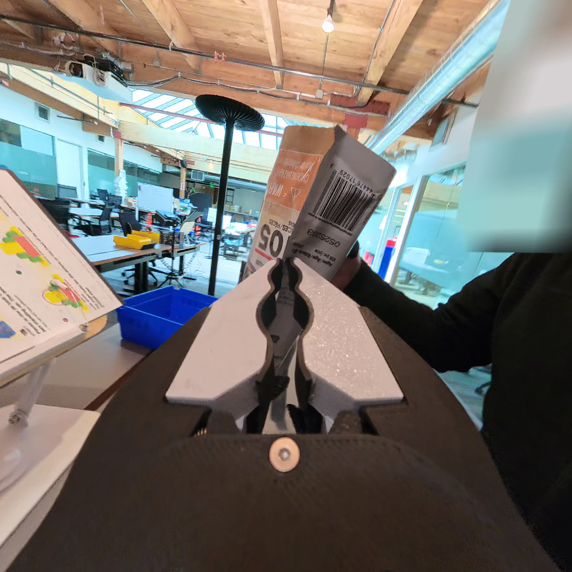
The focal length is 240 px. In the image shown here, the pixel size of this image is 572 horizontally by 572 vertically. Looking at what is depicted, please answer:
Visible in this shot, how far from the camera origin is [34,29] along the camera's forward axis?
3618 millimetres

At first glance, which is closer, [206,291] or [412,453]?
[412,453]

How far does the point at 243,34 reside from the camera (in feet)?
10.121

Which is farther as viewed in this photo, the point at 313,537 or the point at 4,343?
the point at 4,343

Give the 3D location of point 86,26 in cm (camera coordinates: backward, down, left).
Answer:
(-307.1, -326.9, 251.7)

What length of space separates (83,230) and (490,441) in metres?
6.018

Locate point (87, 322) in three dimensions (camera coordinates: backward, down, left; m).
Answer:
(-0.384, 0.058, 0.313)

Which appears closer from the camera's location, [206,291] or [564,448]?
[564,448]

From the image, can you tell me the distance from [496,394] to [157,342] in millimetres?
668

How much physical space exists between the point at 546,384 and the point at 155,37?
5327 millimetres

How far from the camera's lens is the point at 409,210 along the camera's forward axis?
403.8 cm

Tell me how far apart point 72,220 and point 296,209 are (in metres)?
6.251

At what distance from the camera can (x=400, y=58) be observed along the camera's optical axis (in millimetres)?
2958

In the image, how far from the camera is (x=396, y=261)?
4.258 meters

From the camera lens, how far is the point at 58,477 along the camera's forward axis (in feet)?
1.058

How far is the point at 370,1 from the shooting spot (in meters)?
2.319

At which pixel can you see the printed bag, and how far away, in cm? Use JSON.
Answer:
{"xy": [323, 210], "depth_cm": 13.7}

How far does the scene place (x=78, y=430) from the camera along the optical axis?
1.271 ft
